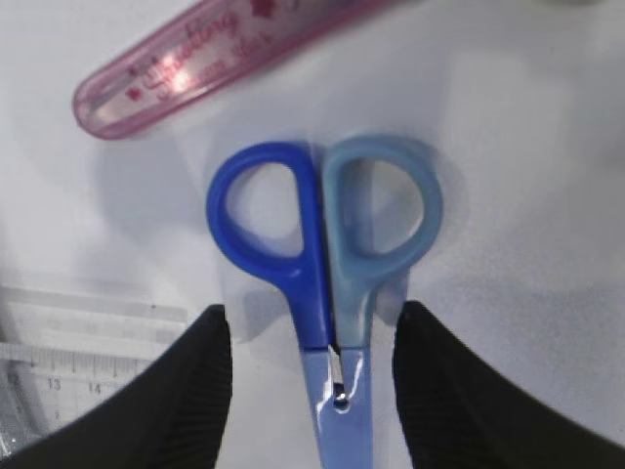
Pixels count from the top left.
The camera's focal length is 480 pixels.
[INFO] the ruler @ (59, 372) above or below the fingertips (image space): Below.
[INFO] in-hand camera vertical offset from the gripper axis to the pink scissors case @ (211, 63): 0.061 meters up.
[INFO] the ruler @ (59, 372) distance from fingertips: 0.063 meters.
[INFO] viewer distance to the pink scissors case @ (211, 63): 0.096 meters.
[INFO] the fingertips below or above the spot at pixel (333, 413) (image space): Above.
